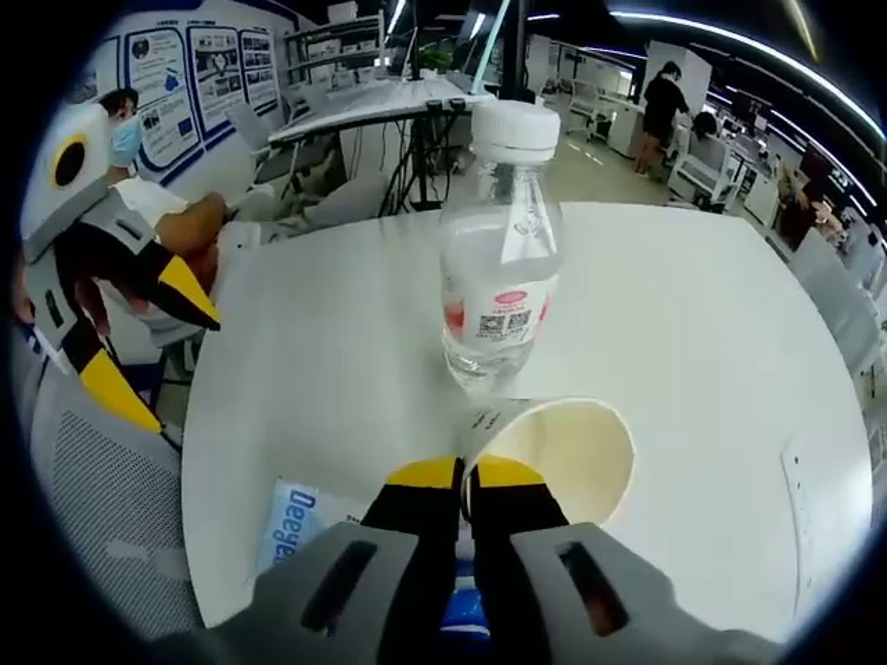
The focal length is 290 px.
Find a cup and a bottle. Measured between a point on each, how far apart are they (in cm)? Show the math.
Cup: pixel (574, 439), depth ≈ 10.7 cm
Bottle: pixel (501, 218), depth ≈ 10.2 cm
Gap across the image ≈ 9.2 cm
Depth gap = 10.7 - 10.2 = 0.5 cm
Straight-line distance = √(gap across the image² + depth gap²) = √(9.2² + 0.5²) = 9.2 cm
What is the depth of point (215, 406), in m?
0.18
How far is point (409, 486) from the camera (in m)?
0.08
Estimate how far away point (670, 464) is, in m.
0.16
